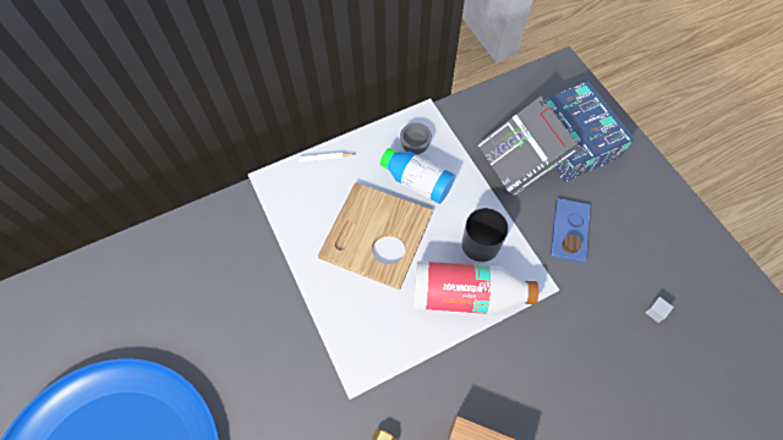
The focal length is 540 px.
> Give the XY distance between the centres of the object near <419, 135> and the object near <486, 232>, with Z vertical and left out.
approximately 19 cm
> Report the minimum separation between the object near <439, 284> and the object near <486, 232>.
approximately 2 cm
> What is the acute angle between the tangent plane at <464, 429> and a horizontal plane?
approximately 0°
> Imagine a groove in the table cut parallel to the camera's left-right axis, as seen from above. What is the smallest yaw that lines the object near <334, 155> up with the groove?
approximately 6°
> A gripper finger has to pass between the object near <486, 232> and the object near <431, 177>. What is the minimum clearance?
approximately 5 cm
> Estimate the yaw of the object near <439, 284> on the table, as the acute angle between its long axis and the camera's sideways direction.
approximately 4°
